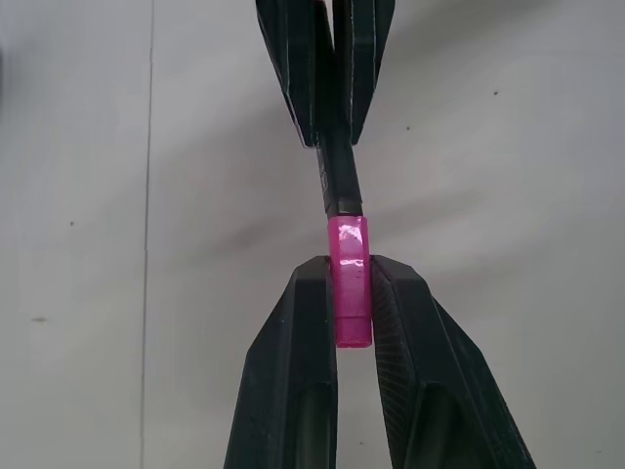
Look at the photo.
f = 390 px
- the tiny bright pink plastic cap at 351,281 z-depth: 92 mm
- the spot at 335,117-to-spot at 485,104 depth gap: 81 mm
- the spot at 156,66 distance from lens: 285 mm
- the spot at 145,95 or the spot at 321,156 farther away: the spot at 145,95
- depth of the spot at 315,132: 102 mm
